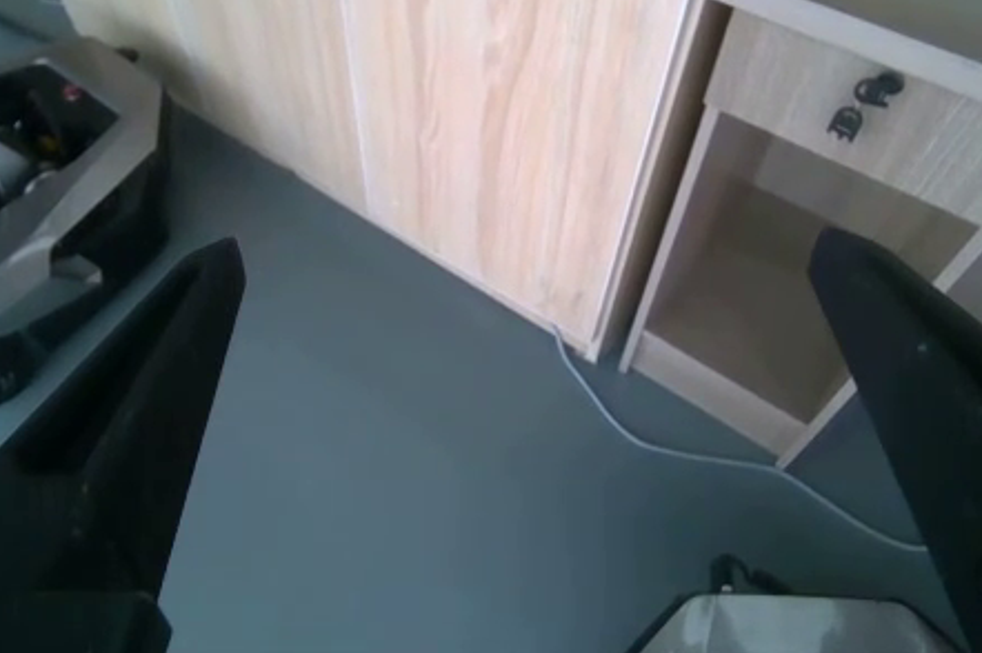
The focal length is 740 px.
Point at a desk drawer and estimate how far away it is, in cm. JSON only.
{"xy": [940, 145], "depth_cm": 64.9}
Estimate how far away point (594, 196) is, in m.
0.920
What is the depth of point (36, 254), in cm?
104.5
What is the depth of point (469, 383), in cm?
119.1
